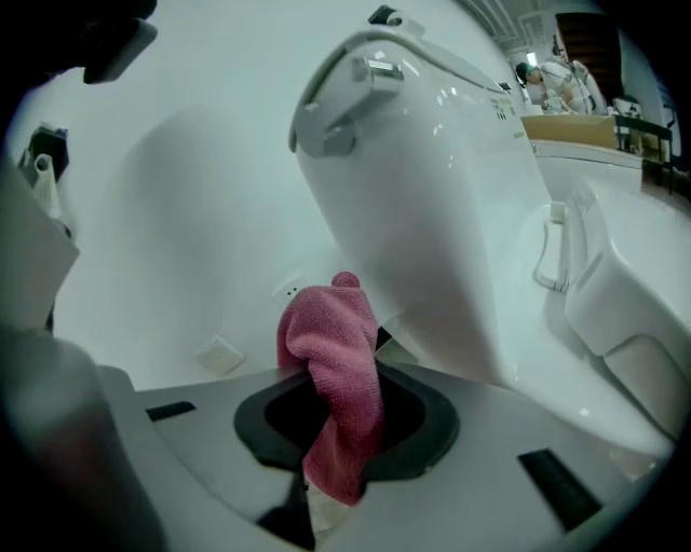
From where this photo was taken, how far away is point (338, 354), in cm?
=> 8 cm.
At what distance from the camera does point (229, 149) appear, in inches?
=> 9 in.
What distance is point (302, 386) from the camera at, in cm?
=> 7 cm.
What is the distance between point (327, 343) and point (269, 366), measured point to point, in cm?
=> 42 cm.
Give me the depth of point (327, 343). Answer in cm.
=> 8 cm.
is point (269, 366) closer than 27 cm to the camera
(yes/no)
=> No.
